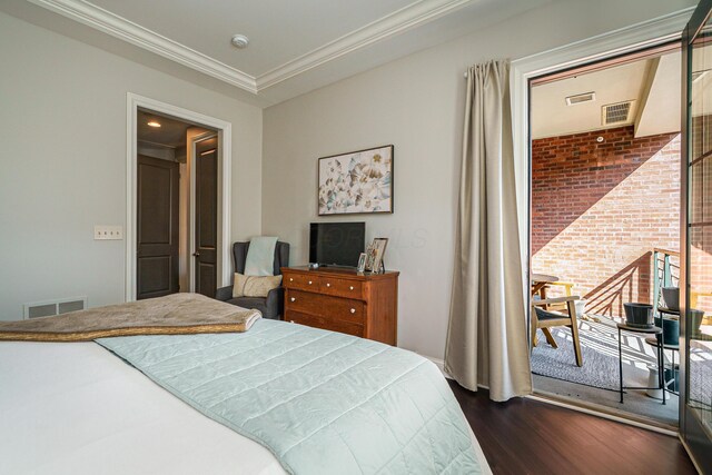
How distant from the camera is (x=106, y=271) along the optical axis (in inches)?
116

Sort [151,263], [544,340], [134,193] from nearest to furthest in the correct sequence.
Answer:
[134,193] < [544,340] < [151,263]

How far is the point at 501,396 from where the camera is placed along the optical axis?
7.45 feet

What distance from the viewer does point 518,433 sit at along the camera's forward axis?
195 cm

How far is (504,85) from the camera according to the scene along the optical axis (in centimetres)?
239

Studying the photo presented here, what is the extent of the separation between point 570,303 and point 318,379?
2824mm

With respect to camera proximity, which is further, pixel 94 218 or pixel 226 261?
pixel 226 261

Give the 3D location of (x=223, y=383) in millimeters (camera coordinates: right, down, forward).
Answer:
(-383, 420, 1002)

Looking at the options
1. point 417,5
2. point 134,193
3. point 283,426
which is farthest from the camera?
point 134,193

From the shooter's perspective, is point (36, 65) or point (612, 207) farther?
point (612, 207)

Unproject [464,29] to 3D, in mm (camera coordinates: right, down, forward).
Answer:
(798, -1531, 2557)

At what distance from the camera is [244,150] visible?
403 centimetres

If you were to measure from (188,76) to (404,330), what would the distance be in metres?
3.14

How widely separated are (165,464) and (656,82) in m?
4.39

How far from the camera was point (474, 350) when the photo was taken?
2404mm

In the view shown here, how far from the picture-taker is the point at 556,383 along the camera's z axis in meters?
2.59

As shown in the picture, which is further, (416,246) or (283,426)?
(416,246)

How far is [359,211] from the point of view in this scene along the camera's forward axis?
125 inches

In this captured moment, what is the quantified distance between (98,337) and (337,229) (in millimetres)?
2038

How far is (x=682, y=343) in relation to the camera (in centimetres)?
181

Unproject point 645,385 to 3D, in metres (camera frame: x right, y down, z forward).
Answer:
(2.12, 1.08, 2.54)

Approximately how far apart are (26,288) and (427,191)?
3.10 meters

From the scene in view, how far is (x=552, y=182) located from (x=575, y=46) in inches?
137
